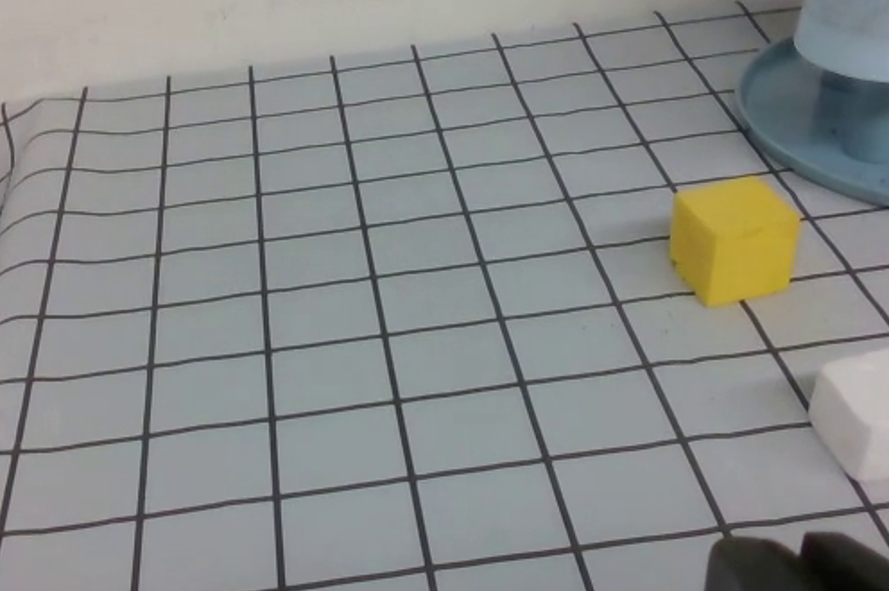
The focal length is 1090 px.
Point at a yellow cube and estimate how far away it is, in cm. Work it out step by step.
Location: (735, 230)
Endpoints: (670, 254), (798, 226)
Size in pixels = √((798 − 670)² + (254 − 226)²) = 131 px
Physical size ≈ 5.7 cm
Depth = focal length × physical size / size in pixels = 1090 × 5.7 / 131 = 47.4 cm
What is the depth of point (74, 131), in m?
0.672
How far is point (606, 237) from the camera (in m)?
0.540
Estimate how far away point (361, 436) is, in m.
0.440
